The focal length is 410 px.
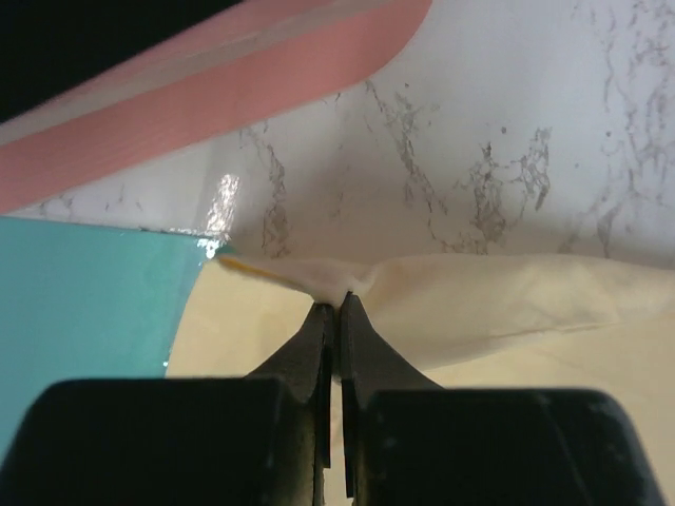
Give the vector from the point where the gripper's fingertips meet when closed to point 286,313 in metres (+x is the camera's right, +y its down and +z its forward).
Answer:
(-0.041, 0.026, 0.164)

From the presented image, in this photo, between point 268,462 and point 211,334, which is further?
point 211,334

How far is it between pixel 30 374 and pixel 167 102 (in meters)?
0.223

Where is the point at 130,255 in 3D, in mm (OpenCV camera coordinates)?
(-150, 1, 289)

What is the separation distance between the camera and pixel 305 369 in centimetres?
8.3

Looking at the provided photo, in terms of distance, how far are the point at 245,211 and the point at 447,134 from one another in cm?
15.5

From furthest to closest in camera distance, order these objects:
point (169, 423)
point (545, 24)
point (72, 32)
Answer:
point (545, 24)
point (72, 32)
point (169, 423)

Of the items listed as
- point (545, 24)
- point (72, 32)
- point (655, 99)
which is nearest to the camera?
point (72, 32)

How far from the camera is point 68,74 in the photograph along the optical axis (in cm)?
25.4

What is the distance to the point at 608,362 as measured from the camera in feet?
1.152

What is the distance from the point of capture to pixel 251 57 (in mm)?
263

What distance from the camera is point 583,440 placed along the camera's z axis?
31 millimetres

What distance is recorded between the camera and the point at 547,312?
12.03 inches

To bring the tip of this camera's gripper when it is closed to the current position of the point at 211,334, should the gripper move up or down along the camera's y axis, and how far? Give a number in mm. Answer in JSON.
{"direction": "down", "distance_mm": 41}

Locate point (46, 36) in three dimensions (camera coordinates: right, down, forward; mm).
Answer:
(-181, -133, 249)

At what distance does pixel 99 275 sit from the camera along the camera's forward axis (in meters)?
0.290

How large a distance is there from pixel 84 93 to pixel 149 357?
18.7 centimetres

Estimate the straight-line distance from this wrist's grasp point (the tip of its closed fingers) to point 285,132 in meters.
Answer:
0.174

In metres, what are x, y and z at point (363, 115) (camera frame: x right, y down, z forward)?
(0.014, -0.097, 0.287)

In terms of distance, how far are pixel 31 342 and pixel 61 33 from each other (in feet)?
0.690

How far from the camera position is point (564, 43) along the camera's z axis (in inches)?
11.48

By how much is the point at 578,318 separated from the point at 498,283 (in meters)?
0.081

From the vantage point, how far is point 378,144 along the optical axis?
29.3cm

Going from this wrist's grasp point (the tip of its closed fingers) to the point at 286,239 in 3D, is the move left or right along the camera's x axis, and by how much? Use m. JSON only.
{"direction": "left", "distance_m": 0.040}

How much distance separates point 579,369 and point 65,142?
0.427m

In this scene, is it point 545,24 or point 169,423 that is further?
point 545,24
